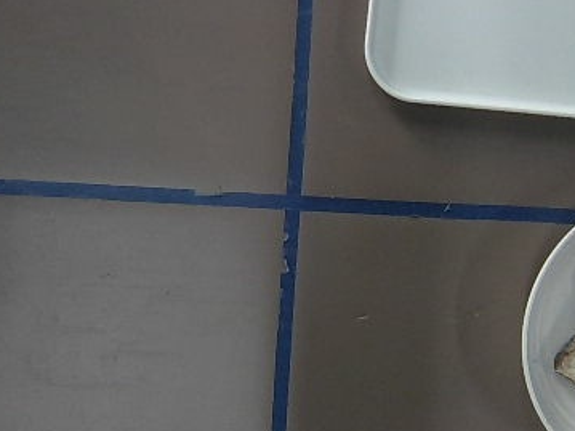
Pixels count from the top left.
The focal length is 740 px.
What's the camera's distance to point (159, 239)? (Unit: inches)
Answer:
19.0 in.
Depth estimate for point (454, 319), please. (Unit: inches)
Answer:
19.4 in.
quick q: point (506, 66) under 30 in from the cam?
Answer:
Yes.
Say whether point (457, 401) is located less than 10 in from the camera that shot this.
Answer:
No.
